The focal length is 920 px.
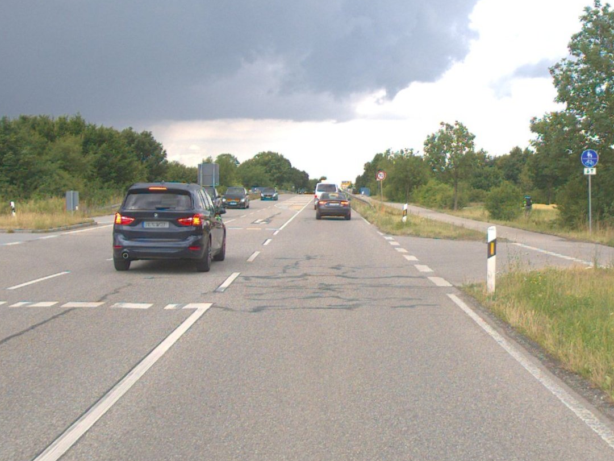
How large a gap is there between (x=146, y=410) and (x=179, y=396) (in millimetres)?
463

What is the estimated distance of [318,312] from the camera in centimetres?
1180

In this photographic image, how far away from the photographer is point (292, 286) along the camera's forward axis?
48.9ft

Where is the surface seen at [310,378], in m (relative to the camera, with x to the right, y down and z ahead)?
(0.03, 1.18, 7.71)

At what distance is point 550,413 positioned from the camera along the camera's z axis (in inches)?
259

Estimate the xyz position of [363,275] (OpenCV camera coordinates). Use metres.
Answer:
(1.06, 0.79, 17.13)

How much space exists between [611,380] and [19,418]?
4.44 m

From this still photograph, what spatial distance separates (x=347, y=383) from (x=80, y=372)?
7.55 feet

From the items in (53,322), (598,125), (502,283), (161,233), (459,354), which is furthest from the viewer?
(598,125)

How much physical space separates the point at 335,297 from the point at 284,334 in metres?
3.38

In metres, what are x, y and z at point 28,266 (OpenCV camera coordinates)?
(-5.42, 0.67, 18.25)

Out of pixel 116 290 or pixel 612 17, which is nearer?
pixel 116 290

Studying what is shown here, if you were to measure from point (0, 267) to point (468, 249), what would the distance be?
40.7 feet

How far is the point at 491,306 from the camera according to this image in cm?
1233

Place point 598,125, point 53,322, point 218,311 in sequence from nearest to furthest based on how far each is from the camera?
point 53,322 < point 218,311 < point 598,125

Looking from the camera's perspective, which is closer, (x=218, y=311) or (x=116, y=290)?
(x=218, y=311)

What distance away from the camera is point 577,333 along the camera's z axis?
355 inches

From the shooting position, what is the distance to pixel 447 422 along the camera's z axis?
20.5 ft

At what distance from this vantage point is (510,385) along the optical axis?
292 inches

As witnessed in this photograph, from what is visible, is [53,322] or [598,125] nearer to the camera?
[53,322]

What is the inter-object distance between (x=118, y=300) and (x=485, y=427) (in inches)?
315

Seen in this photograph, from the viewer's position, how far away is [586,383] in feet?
24.6

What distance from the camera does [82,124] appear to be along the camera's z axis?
74.4 metres
